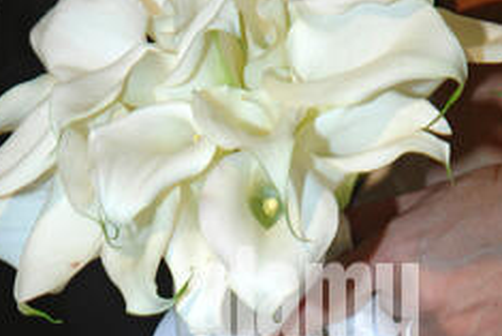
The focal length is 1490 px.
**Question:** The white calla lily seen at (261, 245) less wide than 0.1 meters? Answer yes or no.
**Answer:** yes

